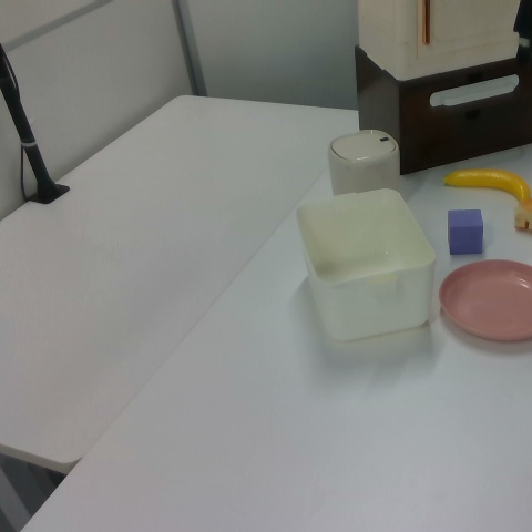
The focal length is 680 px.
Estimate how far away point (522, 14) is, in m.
0.977
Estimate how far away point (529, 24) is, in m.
0.975
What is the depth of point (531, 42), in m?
1.007
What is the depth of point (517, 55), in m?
1.022
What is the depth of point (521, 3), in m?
0.973
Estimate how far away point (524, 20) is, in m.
1.005
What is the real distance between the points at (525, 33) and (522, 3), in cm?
4.2
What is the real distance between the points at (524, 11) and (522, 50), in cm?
5.9
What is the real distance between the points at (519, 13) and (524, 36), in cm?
3.2
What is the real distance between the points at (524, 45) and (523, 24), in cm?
3.0
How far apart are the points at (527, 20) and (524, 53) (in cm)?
4.7
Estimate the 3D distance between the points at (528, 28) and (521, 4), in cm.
3.4
